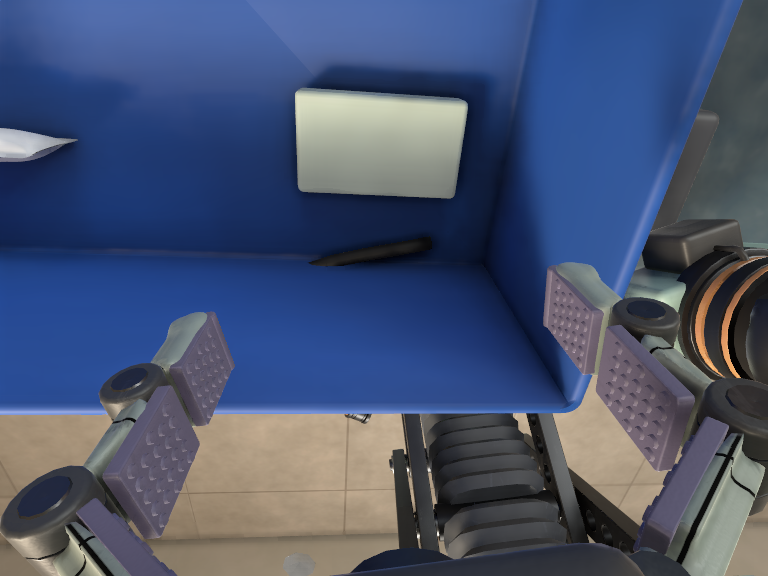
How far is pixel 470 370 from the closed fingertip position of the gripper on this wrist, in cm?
13.1

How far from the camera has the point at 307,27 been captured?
28.4cm

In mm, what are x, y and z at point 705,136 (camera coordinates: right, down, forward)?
(229, -108, 300)

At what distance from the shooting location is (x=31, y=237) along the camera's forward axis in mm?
342

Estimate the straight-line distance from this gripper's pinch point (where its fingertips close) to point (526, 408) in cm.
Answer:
13.3

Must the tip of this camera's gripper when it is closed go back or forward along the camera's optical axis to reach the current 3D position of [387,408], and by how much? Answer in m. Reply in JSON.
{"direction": "forward", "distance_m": 0.085}

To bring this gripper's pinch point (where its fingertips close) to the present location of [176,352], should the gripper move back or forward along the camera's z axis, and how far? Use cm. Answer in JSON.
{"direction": "back", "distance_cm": 2.5}

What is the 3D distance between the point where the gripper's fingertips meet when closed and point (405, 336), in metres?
0.14

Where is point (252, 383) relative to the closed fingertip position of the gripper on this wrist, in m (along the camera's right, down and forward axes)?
(-0.072, 0.043, 0.091)

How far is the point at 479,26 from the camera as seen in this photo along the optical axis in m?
0.29

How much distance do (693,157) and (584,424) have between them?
1498 mm

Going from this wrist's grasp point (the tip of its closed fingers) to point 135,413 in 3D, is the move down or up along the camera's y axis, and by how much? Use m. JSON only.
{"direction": "down", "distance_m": 0.019}

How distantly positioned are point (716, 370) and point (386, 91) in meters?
0.26

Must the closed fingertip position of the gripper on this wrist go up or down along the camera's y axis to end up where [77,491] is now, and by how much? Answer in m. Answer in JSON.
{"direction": "down", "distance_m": 0.029}

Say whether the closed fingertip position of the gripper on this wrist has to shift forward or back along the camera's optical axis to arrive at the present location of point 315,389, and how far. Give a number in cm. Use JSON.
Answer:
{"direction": "forward", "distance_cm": 9.0}

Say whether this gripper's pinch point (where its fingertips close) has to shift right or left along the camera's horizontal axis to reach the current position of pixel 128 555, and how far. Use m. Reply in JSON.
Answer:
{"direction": "left", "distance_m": 0.041}

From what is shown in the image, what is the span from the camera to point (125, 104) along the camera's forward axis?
0.30 metres

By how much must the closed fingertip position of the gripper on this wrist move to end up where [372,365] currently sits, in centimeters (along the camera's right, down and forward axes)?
(-0.7, 3.7, 11.1)

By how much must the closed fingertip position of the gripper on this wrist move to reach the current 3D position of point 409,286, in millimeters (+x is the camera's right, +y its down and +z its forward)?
(20, -10, 199)
